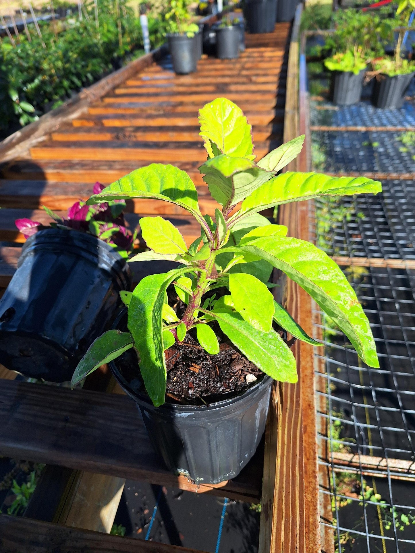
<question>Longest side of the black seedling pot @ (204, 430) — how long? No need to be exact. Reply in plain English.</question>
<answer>About 7 inches, I think.</answer>
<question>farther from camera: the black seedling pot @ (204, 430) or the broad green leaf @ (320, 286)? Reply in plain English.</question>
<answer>The black seedling pot is more distant.</answer>
